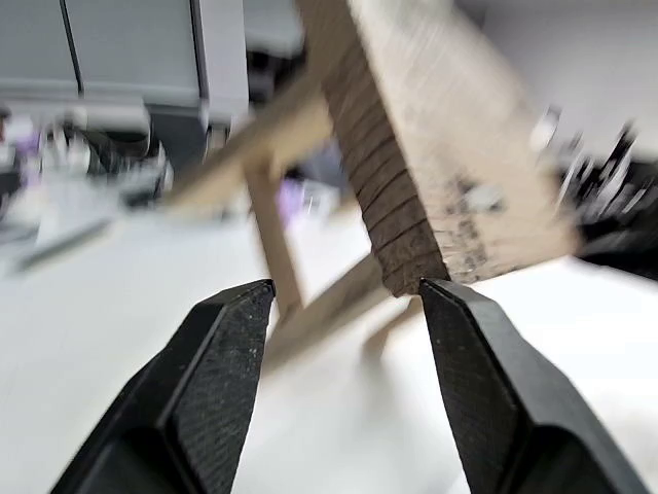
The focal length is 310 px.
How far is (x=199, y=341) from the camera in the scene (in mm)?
62

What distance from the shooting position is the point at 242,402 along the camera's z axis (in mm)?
77

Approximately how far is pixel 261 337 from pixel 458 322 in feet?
0.184

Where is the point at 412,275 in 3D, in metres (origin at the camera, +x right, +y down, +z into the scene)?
(0.026, 0.003, 0.105)

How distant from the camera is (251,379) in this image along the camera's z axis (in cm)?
8.4

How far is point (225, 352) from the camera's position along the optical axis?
0.068 meters

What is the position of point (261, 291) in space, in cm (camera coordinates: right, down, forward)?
(-2.2, 0.7, 9.1)

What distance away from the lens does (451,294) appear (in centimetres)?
7.7

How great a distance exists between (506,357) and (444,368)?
0.078ft

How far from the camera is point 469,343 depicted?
0.216 ft

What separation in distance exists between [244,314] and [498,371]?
58mm

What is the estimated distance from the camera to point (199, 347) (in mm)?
61

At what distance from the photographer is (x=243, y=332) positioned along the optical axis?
7.8cm

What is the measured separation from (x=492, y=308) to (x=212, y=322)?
0.201ft

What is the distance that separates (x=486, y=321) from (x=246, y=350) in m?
0.058

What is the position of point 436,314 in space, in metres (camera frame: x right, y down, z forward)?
(0.027, 0.013, 0.086)

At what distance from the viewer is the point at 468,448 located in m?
0.068

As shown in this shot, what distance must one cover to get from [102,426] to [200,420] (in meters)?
0.015
